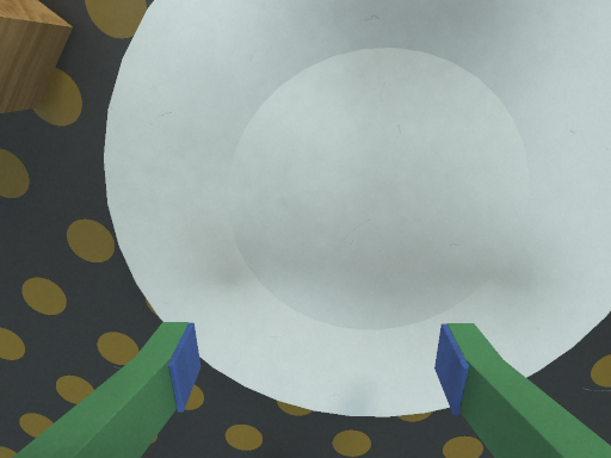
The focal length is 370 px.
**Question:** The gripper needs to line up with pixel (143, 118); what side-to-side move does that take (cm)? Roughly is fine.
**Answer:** 7 cm left

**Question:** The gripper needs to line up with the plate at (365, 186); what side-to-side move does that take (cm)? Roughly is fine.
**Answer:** 2 cm right

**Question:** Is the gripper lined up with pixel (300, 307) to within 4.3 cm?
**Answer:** Yes

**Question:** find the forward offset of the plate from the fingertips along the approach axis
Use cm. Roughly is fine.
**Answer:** 5 cm

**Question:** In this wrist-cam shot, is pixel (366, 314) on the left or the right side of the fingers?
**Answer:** Right

